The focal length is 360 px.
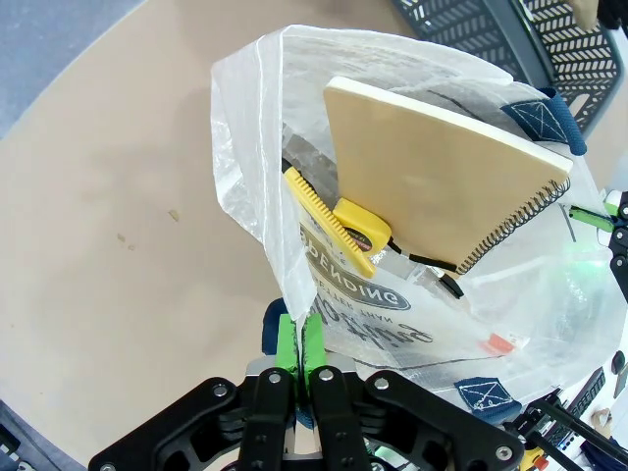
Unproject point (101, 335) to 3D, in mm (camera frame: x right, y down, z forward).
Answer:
(-232, 103, 333)

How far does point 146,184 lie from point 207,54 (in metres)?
0.138

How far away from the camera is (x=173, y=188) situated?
0.322 meters

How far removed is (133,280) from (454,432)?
0.335 m

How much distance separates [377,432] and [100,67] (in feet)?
1.191

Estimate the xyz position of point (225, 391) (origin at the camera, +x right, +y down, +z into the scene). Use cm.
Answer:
(-2.6, 4.5, 9.7)

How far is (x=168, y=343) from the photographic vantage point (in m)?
0.357

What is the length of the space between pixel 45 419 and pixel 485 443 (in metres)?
0.510

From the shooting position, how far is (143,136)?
0.990 feet

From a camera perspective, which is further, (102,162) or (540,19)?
(540,19)

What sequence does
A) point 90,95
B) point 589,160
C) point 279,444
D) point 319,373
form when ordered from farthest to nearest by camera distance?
point 589,160, point 90,95, point 319,373, point 279,444

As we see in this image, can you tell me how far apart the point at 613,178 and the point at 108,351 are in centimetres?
87.5

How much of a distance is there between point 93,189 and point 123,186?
0.105 feet

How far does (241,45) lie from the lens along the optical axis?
30.4 cm

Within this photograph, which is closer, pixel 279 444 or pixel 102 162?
pixel 279 444

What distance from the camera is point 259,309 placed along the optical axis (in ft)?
1.232

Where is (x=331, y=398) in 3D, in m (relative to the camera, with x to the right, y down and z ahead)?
(0.005, 0.045, 0.094)

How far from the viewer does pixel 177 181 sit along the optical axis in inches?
12.65

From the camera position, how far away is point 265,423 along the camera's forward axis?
0.083 meters

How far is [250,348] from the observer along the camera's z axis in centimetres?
38.4

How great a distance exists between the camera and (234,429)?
3.81 inches

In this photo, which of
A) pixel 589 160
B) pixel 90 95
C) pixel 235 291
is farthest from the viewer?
pixel 589 160

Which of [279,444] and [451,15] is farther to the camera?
[451,15]
